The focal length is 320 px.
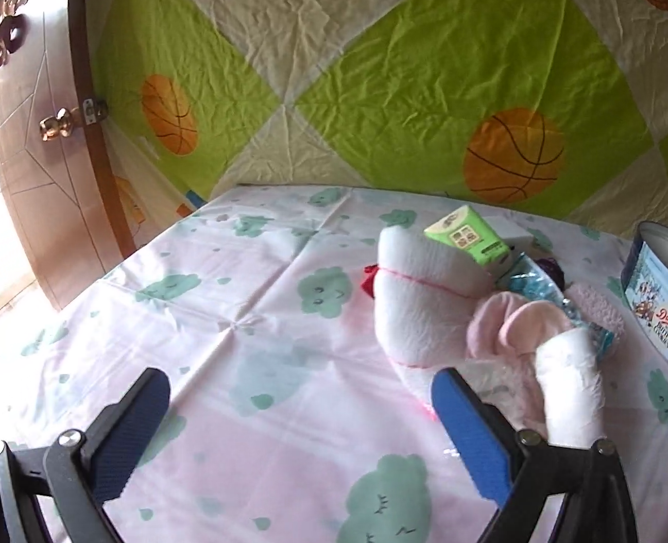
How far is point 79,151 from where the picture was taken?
45.7 centimetres

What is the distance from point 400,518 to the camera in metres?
0.115

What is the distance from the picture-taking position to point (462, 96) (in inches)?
12.80

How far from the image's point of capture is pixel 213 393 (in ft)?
0.592

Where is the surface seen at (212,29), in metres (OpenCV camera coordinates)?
(-0.168, -0.369, 0.345)

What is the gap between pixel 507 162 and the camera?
0.360m

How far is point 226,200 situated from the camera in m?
0.478

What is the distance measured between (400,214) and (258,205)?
0.203 m

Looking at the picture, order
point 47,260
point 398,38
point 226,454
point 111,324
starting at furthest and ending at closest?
point 47,260, point 398,38, point 111,324, point 226,454

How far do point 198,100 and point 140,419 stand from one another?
51.0cm

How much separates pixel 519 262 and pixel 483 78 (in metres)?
0.241

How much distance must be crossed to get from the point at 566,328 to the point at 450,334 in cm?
8.0

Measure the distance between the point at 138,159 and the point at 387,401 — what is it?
677mm

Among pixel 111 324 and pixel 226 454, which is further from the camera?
pixel 111 324

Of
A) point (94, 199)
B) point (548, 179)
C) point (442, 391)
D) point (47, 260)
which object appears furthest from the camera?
point (47, 260)

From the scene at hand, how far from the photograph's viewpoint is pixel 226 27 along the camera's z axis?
341 millimetres

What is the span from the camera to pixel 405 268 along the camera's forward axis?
17.1 centimetres

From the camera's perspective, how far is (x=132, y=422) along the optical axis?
0.072m

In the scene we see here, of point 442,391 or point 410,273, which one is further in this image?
point 410,273

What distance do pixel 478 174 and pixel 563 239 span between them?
152 mm

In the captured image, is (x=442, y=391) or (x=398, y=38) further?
(x=398, y=38)

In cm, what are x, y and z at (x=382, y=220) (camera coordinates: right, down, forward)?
(6.1, -6.4, 39.0)

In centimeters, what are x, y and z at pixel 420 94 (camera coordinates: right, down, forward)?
(11.3, -22.1, 34.1)
